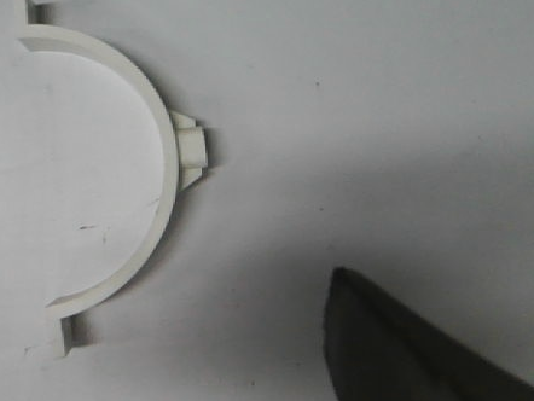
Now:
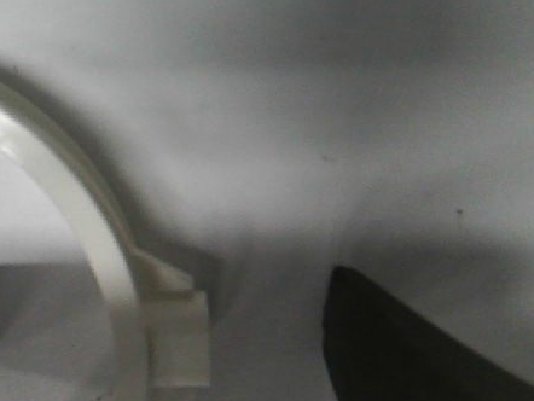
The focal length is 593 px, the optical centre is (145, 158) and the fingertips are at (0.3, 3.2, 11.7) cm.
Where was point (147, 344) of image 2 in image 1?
[178, 150]
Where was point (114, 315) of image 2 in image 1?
[163, 138]
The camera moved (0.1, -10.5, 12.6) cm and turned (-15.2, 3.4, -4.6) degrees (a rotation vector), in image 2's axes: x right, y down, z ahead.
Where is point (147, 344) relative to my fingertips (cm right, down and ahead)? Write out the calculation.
Same point in image 1: (178, 150)
Lens distortion: small
With the camera's turn undone = (178, 150) rotated by (15.2, -3.4, 4.6) degrees = (150, -10)
Parallax in y = -10 - 344 = -354 px
Pixels from centre = -10 - 158 = -168 px
Depth = (focal length * move down - pixels from centre * move ahead) / parallax = (593 * (-10.5) - (-168) * 12.6) / (-354) = (-6226.5 - (-2116.8)) / (-354) = -4109.7 / (-354) = 11.6 cm
Right of the camera = (x - centre x) * depth / focal length = (147 - 145) * 11.6 / 593 = 0.0 cm
Down from the camera = (y - centre y) * depth / focal length = (344 - 158) * 11.6 / 593 = 3.6 cm
From the fingertips = (right, down, depth) - fingertips = (0.0, 3.6, 11.6) - (0.3, 3.2, 11.7) = (-0.3, 0.4, -0.1) cm
Would closing now pinch that exact spot? yes
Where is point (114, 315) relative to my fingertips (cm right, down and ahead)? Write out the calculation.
Same point in image 1: (163, 138)
Lens distortion: small
With the camera's turn undone = (163, 138) rotated by (15.2, -3.4, 4.6) degrees = (136, -24)
Parallax in y = -24 - 315 = -339 px
Pixels from centre = -24 - 158 = -182 px
Depth = (focal length * move down - pixels from centre * move ahead) / parallax = (593 * (-10.5) - (-182) * 12.6) / (-339) = (-6226.5 - (-2293.2)) / (-339) = -3933.3 / (-339) = 11.6 cm
Right of the camera = (x - centre x) * depth / focal length = (114 - 145) * 11.6 / 593 = -0.6 cm
Down from the camera = (y - centre y) * depth / focal length = (315 - 158) * 11.6 / 593 = 3.1 cm
From the fingertips = (right, down, depth) - fingertips = (-0.6, 3.1, 11.6) - (0.3, 3.2, 11.7) = (-0.9, -0.1, -0.1) cm
Would closing now pinch that exact spot? yes
